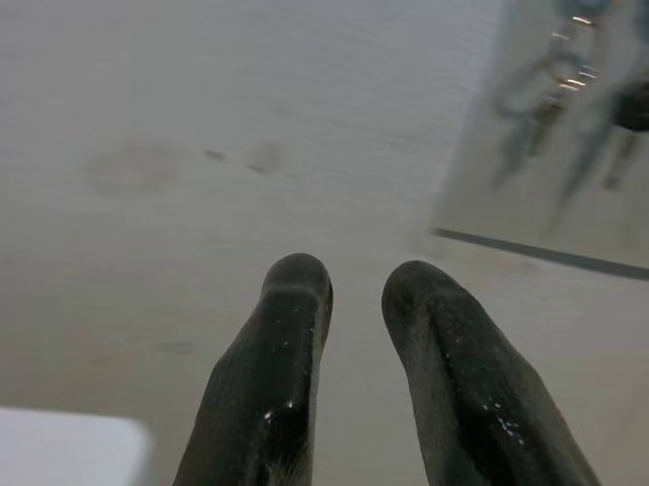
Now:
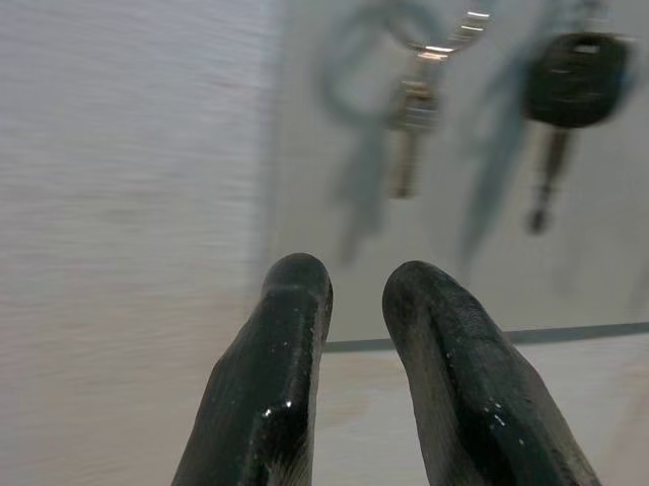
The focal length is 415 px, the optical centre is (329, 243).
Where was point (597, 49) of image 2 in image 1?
out of view
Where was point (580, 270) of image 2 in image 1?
out of view
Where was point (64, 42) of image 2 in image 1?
[450, 60]
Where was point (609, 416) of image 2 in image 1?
out of view
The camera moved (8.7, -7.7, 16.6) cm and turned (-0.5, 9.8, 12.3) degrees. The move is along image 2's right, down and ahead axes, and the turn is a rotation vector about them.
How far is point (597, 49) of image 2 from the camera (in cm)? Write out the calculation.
Same point in image 1: out of view, so can't triangulate
Depth by eye ≈ 14.7 cm
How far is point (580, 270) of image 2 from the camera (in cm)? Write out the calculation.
Same point in image 1: out of view, so can't triangulate
Depth by eye ≈ 21.5 cm
